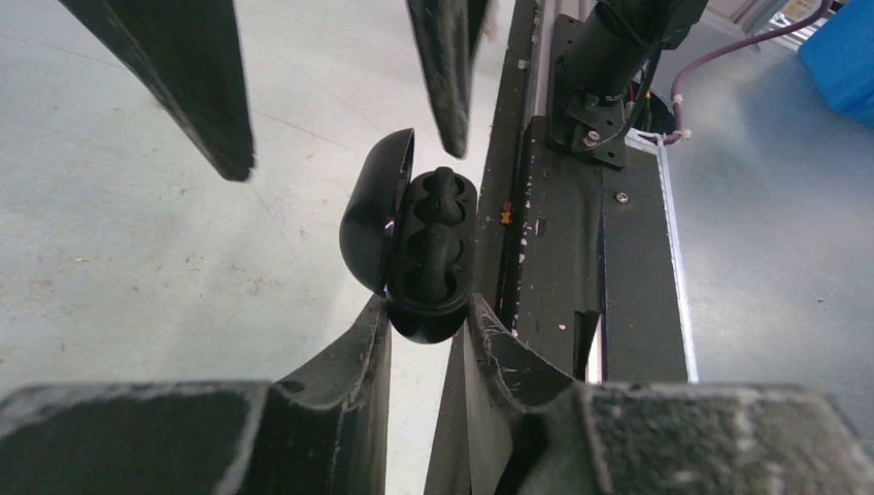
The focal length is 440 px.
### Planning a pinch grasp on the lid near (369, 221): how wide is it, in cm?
1.3 centimetres

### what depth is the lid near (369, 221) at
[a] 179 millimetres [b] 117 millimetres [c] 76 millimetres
b

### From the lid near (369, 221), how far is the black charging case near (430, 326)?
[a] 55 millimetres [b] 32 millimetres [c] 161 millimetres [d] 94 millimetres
b

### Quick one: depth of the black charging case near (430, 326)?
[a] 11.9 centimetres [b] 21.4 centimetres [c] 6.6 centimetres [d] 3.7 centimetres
a

